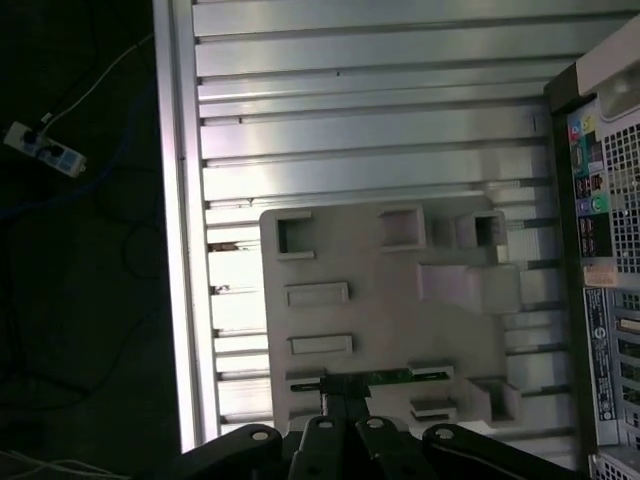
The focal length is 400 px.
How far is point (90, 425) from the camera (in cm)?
116.5
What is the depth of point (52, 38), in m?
1.202
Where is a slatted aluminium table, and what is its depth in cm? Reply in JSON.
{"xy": [380, 131], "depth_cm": 37.6}
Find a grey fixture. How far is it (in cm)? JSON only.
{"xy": [390, 320], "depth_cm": 36.1}
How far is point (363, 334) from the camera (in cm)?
36.0
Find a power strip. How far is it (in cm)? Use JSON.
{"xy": [45, 147], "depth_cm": 115.1}
